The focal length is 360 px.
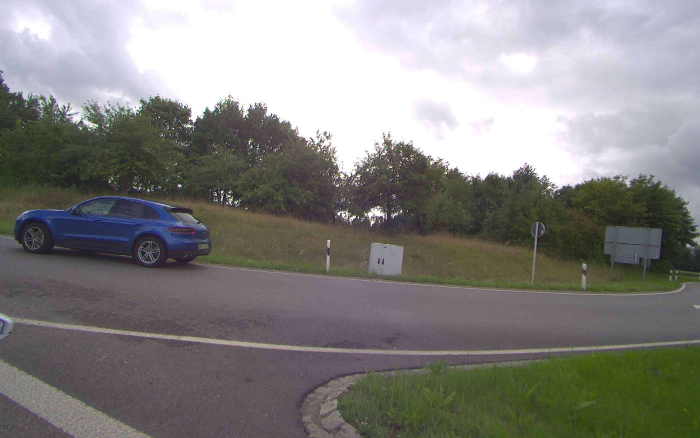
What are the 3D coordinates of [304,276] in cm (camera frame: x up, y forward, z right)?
(-130, 1031, -135)

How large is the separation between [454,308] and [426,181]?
562 inches

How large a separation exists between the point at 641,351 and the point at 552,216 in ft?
84.6

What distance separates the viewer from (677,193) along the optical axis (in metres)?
46.9

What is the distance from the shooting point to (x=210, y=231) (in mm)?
9015

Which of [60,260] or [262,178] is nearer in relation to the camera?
[60,260]

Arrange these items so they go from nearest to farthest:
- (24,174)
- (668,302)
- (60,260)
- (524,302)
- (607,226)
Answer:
1. (60,260)
2. (524,302)
3. (668,302)
4. (24,174)
5. (607,226)

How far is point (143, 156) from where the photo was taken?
25.2 metres

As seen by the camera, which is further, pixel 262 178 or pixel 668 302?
pixel 262 178

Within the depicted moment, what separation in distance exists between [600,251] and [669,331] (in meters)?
30.0

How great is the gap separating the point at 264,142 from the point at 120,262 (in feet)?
97.2

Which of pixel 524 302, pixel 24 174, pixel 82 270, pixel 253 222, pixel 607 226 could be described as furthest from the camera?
pixel 607 226

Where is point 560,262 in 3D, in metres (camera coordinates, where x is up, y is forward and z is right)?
(-2.39, 26.24, 15.28)

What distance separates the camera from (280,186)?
24.8 metres

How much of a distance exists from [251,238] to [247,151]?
28691 mm

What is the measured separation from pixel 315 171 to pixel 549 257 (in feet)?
62.0

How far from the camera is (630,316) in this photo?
977cm

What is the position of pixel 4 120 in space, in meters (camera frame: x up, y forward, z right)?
(8.64, 29.78, -28.70)

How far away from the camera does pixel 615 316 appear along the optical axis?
9.56 metres

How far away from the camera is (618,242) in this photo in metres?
28.5

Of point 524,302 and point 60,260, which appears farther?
point 524,302

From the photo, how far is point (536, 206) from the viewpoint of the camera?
103ft

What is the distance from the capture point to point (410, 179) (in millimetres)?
20800
